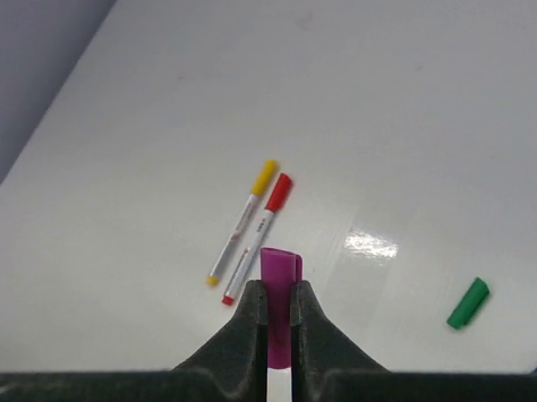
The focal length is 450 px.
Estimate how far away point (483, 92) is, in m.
0.405
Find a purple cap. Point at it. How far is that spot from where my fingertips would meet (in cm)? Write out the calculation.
Where the fingertips would meet: pixel (280, 290), depth ≈ 15.0 cm
Purple cap: pixel (280, 265), depth ≈ 13.9 cm
Forward = object depth − fingertip depth = 13.9 − 15.0 = -1.1 cm
Right of the fingertips ≈ 0.0 cm
Down from the fingertips ≈ -0.9 cm
Straight-line distance = √(forward² + right² + down²) = √((-1.1)² + 0.0² + (-0.9)²) = 1.4 cm
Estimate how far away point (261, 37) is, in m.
0.555
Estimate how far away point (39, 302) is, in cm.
52.4
